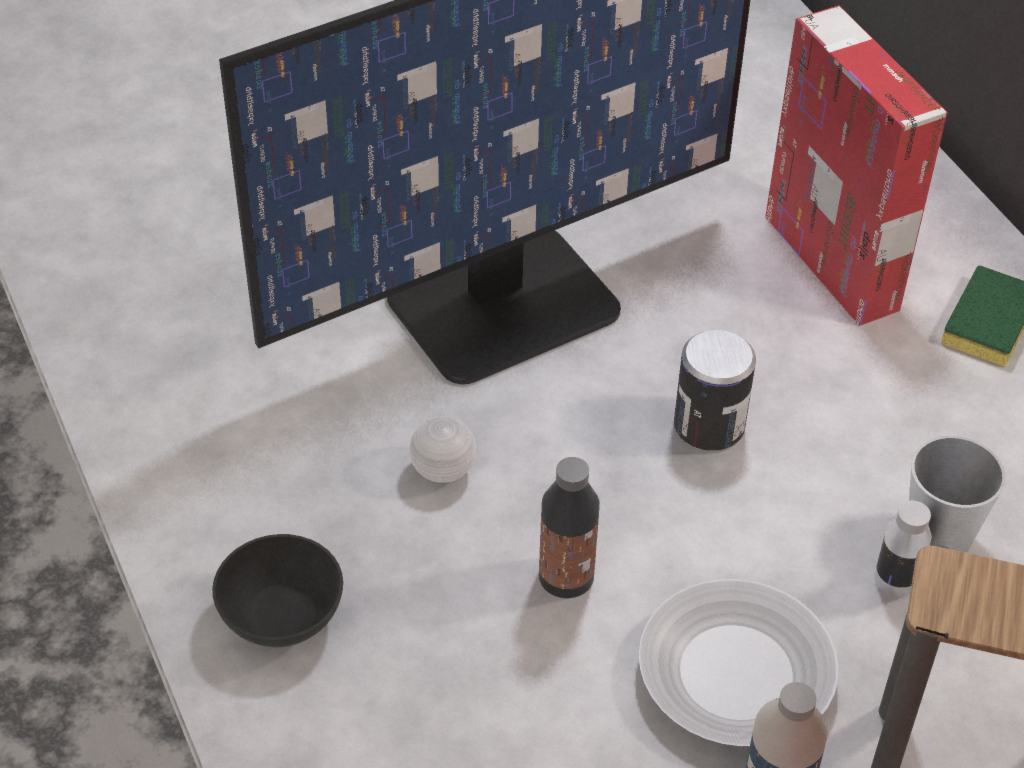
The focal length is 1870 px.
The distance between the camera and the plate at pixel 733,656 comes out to 174 cm.
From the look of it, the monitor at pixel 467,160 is 186 cm from the camera.
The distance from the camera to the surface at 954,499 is 184 cm.
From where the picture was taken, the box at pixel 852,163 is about 194 cm away.
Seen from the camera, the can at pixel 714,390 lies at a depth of 184 cm.
